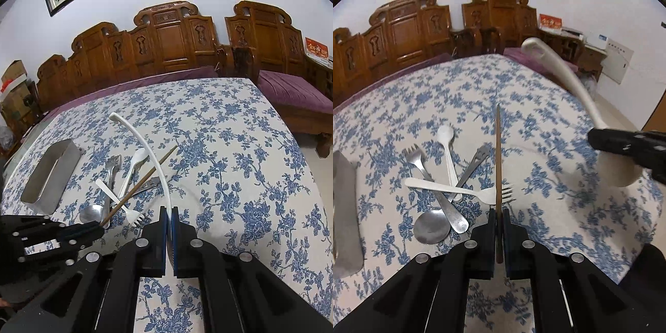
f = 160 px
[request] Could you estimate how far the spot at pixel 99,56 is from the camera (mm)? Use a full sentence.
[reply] The estimated depth of the spot at pixel 99,56 from the camera is 1110 mm.
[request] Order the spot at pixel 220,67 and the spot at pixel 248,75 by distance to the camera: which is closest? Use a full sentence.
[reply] The spot at pixel 220,67 and the spot at pixel 248,75 differ in depth, and the closer of them is the spot at pixel 248,75.
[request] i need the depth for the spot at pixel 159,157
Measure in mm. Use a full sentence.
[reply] The spot at pixel 159,157 lies at roughly 322 mm from the camera.
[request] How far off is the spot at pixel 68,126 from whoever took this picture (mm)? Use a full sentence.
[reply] The estimated depth of the spot at pixel 68,126 from the camera is 593 mm.
